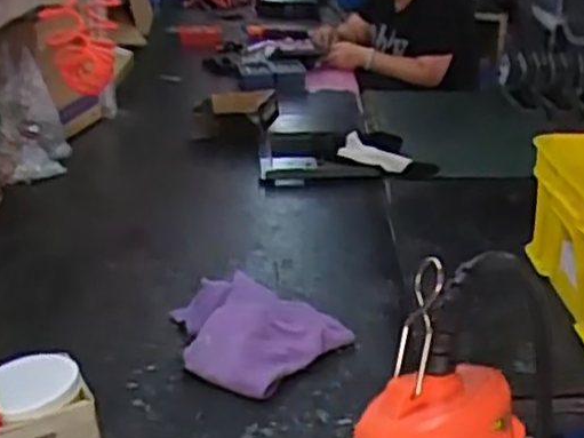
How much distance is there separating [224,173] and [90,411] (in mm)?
914

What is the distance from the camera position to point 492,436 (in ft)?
0.727

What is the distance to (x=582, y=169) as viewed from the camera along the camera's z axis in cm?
122.2

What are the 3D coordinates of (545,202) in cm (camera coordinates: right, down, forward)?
(36.0, -2.3, 116.2)

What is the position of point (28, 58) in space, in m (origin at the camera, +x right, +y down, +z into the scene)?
(-0.552, -0.334, 1.826)

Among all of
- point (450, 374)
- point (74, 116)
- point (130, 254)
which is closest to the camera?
point (450, 374)

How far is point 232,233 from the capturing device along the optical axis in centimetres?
147.4

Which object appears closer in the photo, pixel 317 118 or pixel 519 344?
pixel 519 344

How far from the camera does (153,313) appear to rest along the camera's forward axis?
1.228m

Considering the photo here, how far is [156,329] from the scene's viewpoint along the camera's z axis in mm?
1172

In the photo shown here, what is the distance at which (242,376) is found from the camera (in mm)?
1020

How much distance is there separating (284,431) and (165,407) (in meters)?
0.157

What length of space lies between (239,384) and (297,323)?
12.9 cm

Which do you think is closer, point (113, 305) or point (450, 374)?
point (450, 374)

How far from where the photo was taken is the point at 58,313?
3.965ft

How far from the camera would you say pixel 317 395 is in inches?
40.04

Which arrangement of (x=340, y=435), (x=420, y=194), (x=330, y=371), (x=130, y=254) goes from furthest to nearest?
(x=420, y=194) > (x=130, y=254) > (x=330, y=371) > (x=340, y=435)

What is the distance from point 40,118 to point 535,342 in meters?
1.206

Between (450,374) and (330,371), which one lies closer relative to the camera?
(450,374)

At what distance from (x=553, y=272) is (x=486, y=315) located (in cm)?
12.9

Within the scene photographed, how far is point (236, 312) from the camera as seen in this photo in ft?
3.558

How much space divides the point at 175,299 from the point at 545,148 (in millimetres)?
590

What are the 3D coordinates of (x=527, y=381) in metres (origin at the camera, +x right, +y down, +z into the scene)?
(0.285, 0.197, 0.984)
